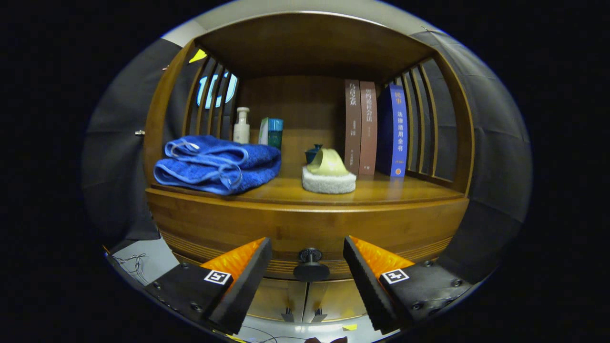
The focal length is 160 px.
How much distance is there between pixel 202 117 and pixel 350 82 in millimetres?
360

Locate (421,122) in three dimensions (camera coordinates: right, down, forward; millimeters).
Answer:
(267, -150, 274)

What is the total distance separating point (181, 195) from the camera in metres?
0.15

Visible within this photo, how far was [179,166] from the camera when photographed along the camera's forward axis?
0.16 m

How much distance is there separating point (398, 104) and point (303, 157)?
0.33 m

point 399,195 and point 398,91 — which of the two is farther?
point 398,91

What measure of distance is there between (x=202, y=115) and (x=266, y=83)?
0.910 feet

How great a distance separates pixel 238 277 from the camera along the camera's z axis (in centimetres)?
7.2

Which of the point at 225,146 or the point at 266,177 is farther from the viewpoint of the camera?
the point at 266,177

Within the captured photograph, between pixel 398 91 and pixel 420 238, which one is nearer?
pixel 420 238

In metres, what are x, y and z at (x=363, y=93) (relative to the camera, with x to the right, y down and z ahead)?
(0.129, -0.227, 0.301)

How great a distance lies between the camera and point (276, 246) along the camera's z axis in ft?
0.49

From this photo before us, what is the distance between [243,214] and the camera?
14.5 cm

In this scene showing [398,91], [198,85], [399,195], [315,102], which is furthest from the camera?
[315,102]

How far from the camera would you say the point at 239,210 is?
0.14 m

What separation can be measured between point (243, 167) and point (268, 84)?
43.3 centimetres

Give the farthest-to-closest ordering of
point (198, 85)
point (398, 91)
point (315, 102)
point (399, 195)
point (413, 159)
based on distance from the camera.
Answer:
point (315, 102)
point (413, 159)
point (398, 91)
point (198, 85)
point (399, 195)

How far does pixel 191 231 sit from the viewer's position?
5.99 inches

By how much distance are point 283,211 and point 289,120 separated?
0.41 metres

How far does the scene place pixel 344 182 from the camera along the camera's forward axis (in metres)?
0.19

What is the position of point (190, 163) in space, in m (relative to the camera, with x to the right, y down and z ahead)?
(-0.158, -0.022, 0.165)

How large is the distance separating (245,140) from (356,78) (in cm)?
43.9

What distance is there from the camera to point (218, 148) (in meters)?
0.19
